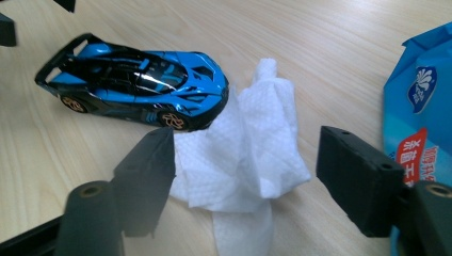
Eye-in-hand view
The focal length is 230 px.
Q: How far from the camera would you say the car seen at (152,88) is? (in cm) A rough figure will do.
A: 17cm.
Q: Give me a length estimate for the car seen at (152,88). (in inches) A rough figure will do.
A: 6in.
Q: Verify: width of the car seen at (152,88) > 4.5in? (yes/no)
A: No.
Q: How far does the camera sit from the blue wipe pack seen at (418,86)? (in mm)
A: 141mm.
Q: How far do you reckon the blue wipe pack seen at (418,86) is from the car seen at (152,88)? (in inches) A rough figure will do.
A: 7in.
